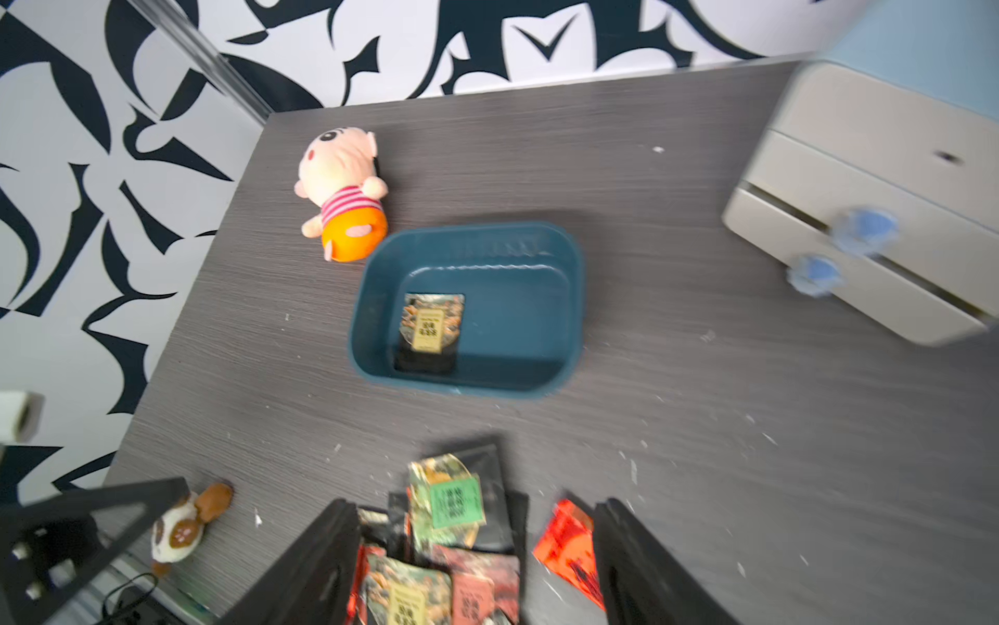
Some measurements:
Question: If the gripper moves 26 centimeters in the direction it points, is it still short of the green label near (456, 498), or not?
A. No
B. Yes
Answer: A. No

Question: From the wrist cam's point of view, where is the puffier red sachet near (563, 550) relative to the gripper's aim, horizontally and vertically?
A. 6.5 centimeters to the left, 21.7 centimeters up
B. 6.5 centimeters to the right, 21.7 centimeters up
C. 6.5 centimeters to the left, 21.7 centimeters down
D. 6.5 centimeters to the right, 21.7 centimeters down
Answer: D. 6.5 centimeters to the right, 21.7 centimeters down

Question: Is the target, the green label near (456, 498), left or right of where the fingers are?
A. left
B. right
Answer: A. left

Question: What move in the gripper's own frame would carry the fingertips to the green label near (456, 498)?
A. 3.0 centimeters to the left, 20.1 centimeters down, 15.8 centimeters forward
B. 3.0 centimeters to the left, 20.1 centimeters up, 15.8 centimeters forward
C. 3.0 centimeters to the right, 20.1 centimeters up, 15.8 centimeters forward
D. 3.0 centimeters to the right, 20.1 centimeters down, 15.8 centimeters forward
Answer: A. 3.0 centimeters to the left, 20.1 centimeters down, 15.8 centimeters forward

